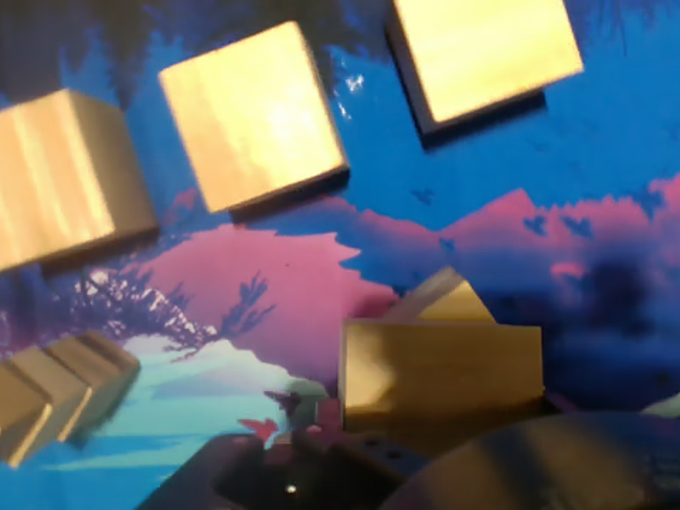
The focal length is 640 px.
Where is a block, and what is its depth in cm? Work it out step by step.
Pixel: (251, 112)
Opposite edges: (227, 45), (281, 192)
Size in pixels = sqrt((281 - 227)**2 + (192 - 45)**2) = 157 px
Actual size ~ 6.1 cm
Distance = focal length * actual size / size in pixels = 640 * 6.1 / 157 = 24.9 cm
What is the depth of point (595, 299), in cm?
31.4
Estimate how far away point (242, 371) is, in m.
0.329
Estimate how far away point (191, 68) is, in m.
0.257
